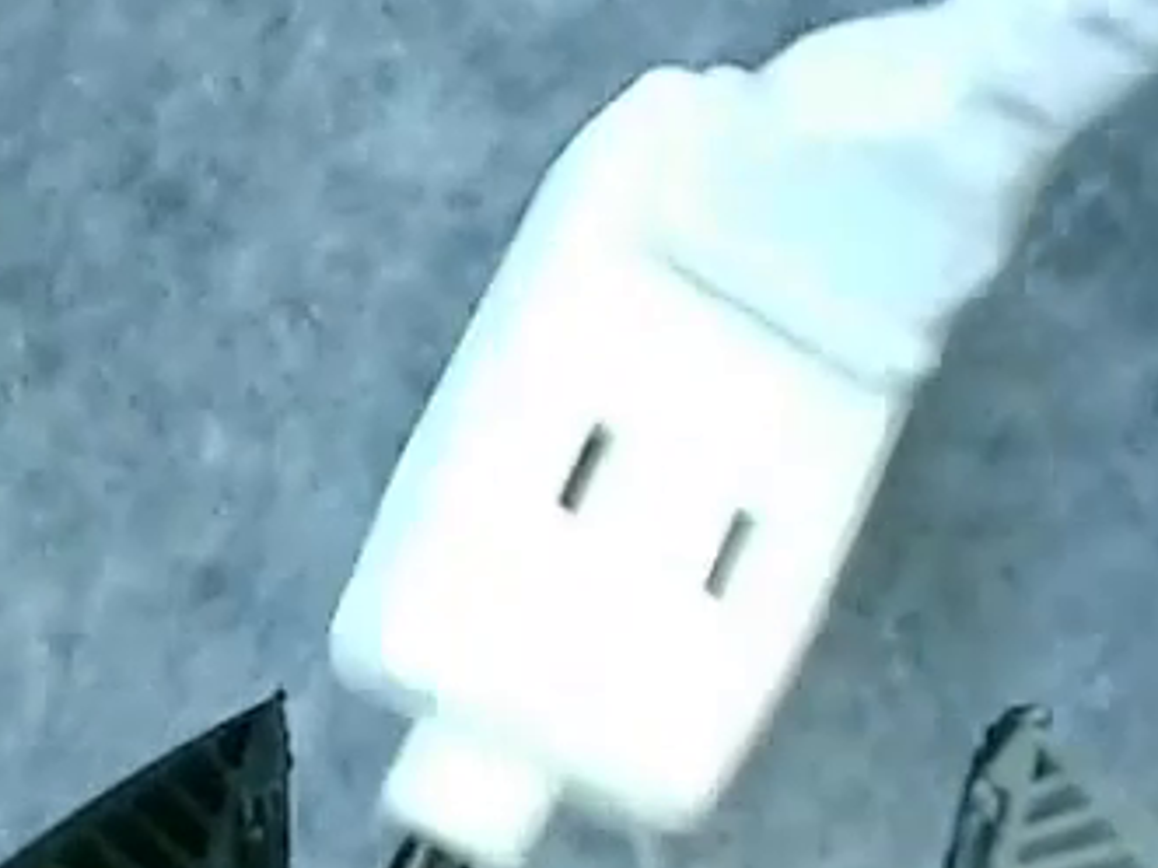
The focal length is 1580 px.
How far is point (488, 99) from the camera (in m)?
0.124
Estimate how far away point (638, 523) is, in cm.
11.1
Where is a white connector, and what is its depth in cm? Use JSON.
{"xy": [641, 467], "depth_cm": 11.1}
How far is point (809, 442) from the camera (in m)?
0.112
